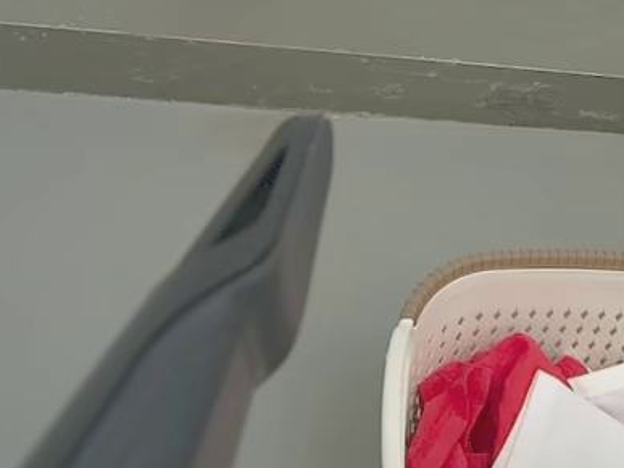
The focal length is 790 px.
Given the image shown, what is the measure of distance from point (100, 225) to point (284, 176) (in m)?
0.627

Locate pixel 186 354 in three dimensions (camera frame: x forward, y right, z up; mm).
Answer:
(80, -11, -11)

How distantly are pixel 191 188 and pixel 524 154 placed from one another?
319mm

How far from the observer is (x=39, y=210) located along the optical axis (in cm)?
71.1

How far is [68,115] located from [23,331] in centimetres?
24.2

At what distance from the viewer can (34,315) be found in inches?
25.34

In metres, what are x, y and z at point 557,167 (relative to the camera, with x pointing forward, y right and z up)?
(0.759, 0.241, 0.064)

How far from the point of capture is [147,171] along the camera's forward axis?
0.745m

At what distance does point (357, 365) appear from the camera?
61.4 centimetres

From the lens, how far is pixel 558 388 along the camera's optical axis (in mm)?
494

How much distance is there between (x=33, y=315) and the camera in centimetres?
64.4

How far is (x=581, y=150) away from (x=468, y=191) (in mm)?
139

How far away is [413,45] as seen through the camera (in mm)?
769

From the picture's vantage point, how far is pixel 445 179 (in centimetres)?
74.5

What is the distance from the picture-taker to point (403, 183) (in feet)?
2.431

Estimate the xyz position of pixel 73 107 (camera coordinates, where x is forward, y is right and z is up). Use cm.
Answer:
(79.9, -22.7, 12.5)

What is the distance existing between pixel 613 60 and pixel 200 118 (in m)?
0.421
